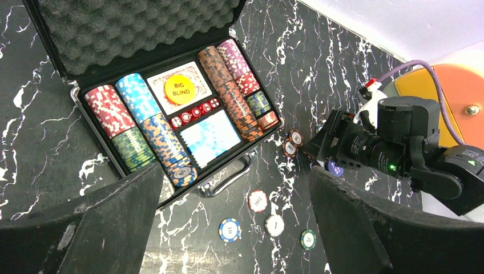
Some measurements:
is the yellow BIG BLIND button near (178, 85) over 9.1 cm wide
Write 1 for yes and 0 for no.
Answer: 0
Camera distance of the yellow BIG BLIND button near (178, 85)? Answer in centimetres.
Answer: 39.6 cm or so.
